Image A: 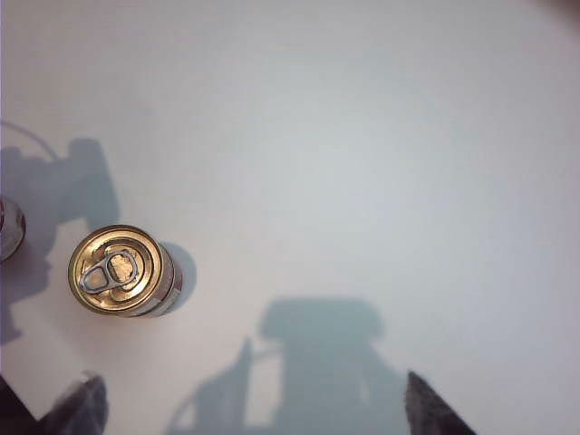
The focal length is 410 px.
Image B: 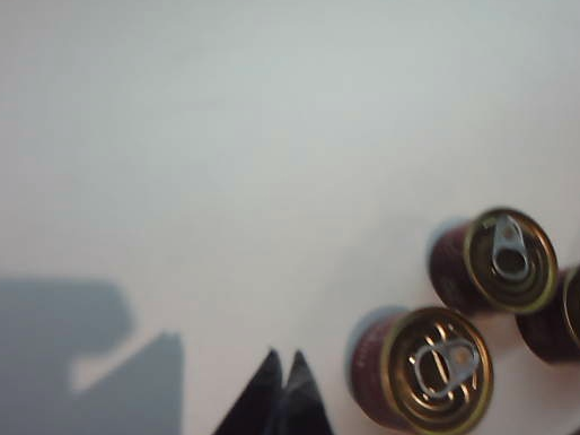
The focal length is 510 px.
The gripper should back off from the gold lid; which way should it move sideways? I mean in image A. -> right
